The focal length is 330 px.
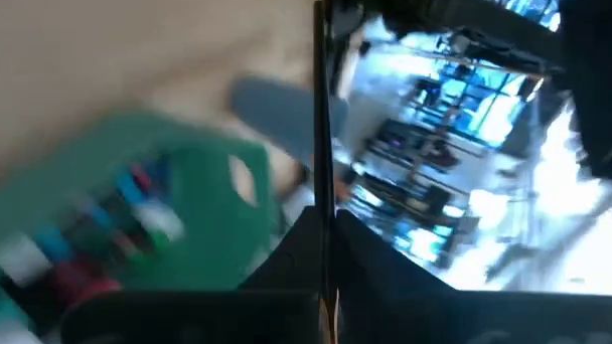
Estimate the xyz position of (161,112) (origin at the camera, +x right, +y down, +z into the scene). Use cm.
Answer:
(-13.3, -5.5, 29.6)

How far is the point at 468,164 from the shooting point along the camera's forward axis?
4.023 metres

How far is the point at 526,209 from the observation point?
148.34 inches

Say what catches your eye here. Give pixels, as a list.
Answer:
- thin dark brush (322,113)

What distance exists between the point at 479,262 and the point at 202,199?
440.4 cm

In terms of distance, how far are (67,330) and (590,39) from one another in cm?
21.1

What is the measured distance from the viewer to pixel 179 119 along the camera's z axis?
0.320m

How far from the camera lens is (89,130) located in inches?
9.16

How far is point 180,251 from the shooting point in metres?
0.347

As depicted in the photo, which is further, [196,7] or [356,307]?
[196,7]

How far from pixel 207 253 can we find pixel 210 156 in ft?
0.391

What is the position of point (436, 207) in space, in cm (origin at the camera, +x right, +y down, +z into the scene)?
(166.2, 45.8, 418.0)

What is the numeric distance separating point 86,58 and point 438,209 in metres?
4.389

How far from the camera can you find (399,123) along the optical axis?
4.356m

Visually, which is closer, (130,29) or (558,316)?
(558,316)

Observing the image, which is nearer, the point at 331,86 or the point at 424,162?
the point at 331,86

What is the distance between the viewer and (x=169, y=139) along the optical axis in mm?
212

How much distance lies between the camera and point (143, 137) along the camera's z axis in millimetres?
210
